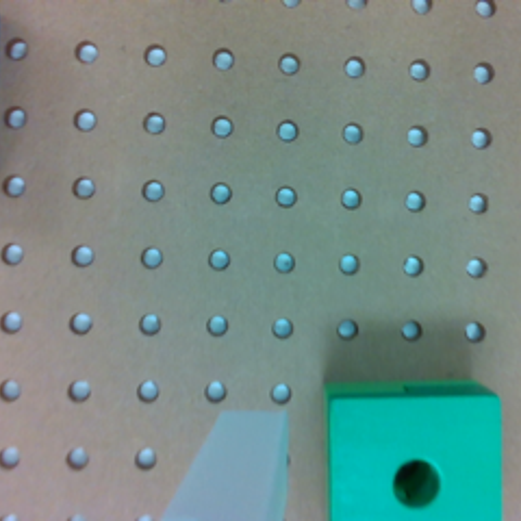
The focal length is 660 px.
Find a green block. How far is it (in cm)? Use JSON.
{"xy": [413, 450], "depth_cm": 23.2}
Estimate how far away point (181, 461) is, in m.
0.257
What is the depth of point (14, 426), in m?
0.252
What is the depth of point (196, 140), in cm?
25.6
